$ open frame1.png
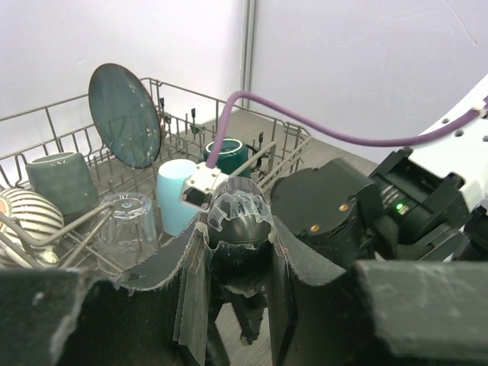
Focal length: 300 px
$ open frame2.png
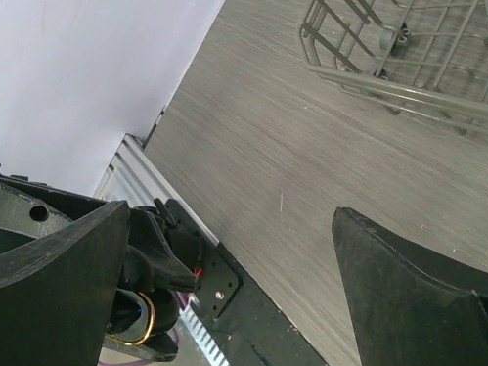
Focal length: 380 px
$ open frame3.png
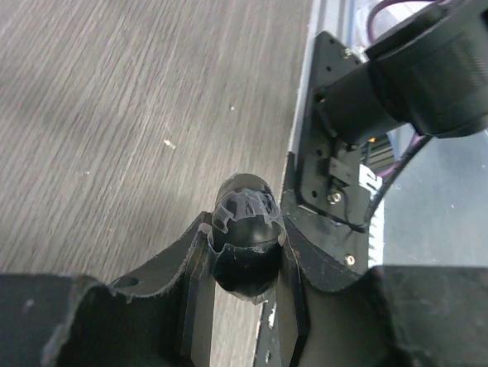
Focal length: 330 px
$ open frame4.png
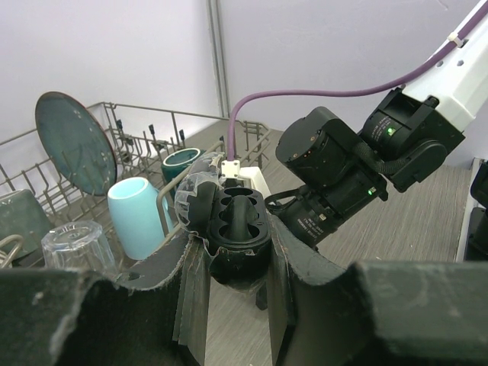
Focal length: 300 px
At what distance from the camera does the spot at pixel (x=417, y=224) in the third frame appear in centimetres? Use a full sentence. The distance from the camera to the spot at pixel (x=417, y=224) in the third frame is 35.9 cm.
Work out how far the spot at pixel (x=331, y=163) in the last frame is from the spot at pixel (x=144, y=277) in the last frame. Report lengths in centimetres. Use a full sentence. As the crow flies, the spot at pixel (x=331, y=163) in the last frame to the spot at pixel (x=144, y=277) in the last frame is 23.6 cm.
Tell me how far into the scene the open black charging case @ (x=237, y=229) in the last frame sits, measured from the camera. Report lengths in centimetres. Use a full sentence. The estimated depth of the open black charging case @ (x=237, y=229) in the last frame from the camera is 10.6 cm.
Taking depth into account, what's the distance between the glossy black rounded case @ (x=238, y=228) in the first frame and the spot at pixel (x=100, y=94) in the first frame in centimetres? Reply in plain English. Straight-line distance, the glossy black rounded case @ (x=238, y=228) in the first frame to the spot at pixel (x=100, y=94) in the first frame: 57.3 cm.
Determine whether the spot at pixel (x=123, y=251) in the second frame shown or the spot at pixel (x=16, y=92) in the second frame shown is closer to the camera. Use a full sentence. Looking at the spot at pixel (x=123, y=251) in the second frame shown and the spot at pixel (x=16, y=92) in the second frame shown, what sits nearer the lens is the spot at pixel (x=123, y=251) in the second frame shown.
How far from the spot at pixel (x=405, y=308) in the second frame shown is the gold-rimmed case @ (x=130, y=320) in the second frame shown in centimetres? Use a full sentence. In the real scene, the gold-rimmed case @ (x=130, y=320) in the second frame shown and the spot at pixel (x=405, y=308) in the second frame shown are separated by 10.6 cm, point to point.
